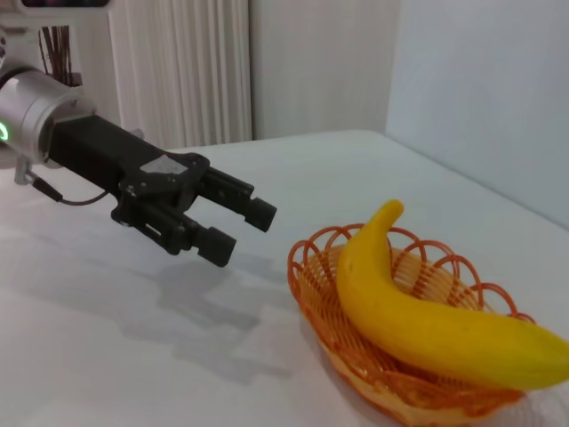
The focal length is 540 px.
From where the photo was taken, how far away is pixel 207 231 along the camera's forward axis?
0.980 feet

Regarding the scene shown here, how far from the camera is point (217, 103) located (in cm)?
191.6

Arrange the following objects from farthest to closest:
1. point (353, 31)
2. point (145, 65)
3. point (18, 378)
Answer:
point (145, 65) > point (353, 31) > point (18, 378)

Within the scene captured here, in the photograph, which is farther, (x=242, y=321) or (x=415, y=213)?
(x=415, y=213)

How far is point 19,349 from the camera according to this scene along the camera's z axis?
345 mm

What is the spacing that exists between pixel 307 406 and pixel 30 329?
0.19 metres

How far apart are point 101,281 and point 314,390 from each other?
0.642ft

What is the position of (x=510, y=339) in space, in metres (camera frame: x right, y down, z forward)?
(0.101, 0.057, 0.248)

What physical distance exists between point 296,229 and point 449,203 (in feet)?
0.57

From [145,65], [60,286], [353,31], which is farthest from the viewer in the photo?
[145,65]

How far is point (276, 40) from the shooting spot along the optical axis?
1.69 metres

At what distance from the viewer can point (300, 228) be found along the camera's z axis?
0.50 metres

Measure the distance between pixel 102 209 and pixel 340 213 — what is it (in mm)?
234

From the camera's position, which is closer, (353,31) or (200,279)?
(200,279)

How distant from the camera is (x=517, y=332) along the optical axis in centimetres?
25.0

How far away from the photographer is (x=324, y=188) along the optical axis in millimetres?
591

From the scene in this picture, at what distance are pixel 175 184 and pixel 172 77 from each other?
5.188 ft

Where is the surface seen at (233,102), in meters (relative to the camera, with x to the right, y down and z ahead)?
(-0.205, -0.404, 1.945)

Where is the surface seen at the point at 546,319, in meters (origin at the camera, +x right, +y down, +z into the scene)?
(0.179, 0.074, 0.380)

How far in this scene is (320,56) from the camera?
4.691ft

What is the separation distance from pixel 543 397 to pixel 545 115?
1.027ft

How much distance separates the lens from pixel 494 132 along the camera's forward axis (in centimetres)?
59.5

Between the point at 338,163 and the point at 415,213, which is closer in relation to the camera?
the point at 415,213
